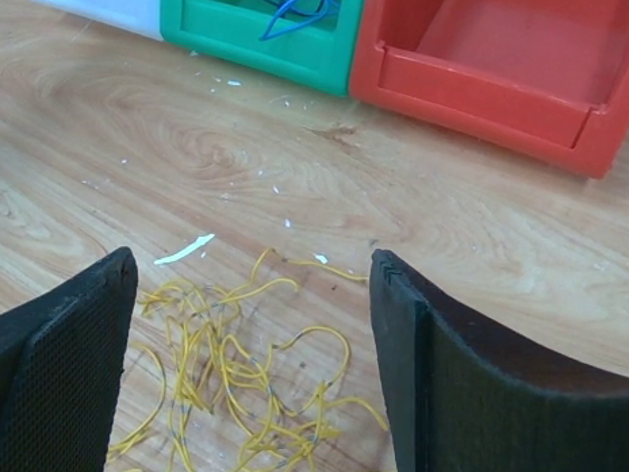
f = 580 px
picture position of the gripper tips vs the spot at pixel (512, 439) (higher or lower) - higher
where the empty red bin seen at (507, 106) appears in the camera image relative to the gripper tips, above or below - above
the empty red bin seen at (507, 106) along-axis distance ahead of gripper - 0.108 m
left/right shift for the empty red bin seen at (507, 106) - 0.105 m to the right
